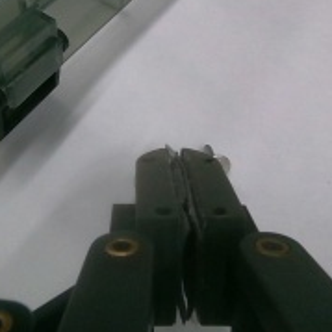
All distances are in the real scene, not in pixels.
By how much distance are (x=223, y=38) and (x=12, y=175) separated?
0.309ft

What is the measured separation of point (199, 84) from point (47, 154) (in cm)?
5.8

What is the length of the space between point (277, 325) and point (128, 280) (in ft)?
0.072

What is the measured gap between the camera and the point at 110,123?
0.125 meters

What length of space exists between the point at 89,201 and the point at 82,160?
13mm

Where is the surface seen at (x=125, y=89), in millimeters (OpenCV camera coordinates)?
(-14, -25, 133)

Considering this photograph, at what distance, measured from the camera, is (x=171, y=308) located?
0.076 metres

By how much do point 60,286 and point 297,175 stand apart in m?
0.079

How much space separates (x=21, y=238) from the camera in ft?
0.337

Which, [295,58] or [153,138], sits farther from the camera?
[295,58]

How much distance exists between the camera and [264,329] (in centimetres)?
6.2

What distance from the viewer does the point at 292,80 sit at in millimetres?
151

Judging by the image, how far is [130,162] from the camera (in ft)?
0.395

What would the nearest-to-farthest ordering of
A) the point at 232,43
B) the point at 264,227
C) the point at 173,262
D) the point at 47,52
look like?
the point at 173,262, the point at 47,52, the point at 264,227, the point at 232,43

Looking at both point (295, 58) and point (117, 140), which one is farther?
point (295, 58)

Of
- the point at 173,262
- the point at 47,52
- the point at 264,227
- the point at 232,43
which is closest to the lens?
the point at 173,262

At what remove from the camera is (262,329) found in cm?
6.3

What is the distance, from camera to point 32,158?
114 millimetres

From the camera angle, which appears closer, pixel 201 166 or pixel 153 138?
pixel 201 166

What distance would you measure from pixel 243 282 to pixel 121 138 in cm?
6.7

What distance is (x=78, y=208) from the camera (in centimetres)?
11.0

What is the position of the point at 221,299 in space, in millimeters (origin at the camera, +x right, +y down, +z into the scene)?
(10, 25, 76)

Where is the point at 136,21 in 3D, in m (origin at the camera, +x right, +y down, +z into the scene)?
(-0.011, -0.054, 0.150)
